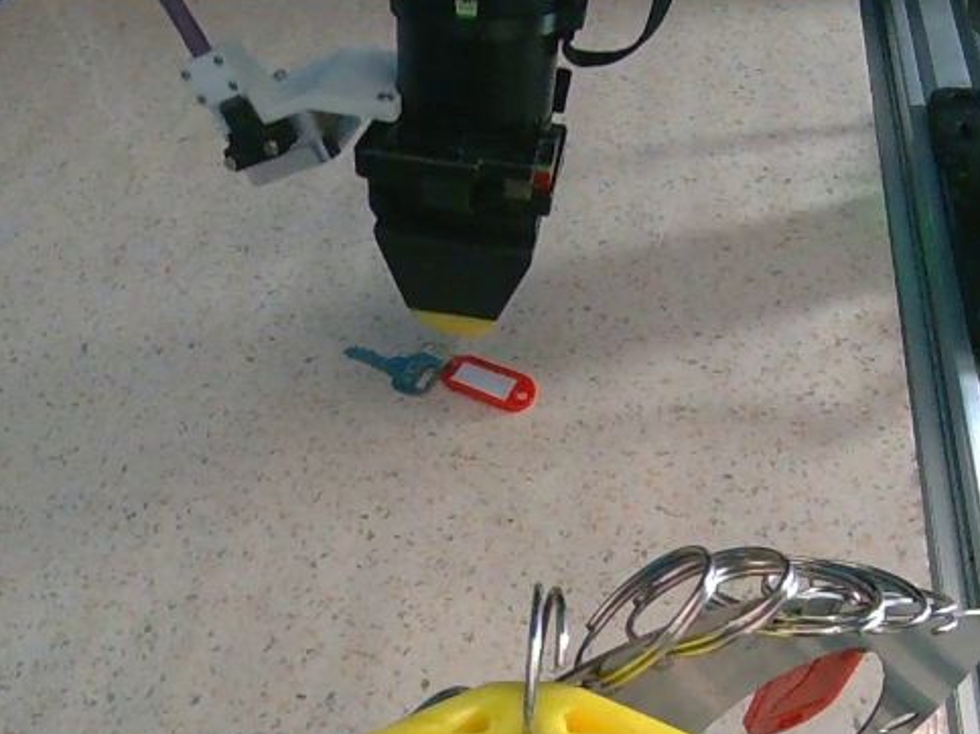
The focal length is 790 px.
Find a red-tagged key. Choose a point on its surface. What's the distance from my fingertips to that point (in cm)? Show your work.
Where the fingertips would meet: at (528, 726), depth ~ 9.3 cm
Red-tagged key: at (479, 378), depth ~ 38.2 cm
Ahead = object depth - fingertip depth = 38.2 - 9.3 = 28.9 cm
Right of the fingertips ~ -1.9 cm
Down from the fingertips ~ -6.3 cm
Distance = sqrt(ahead**2 + right**2 + down**2) = sqrt(28.9**2 + (-1.9)**2 + (-6.3)**2) = 29.6 cm
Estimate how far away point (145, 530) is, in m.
0.352
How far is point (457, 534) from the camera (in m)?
0.338
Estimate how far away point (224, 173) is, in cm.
50.1
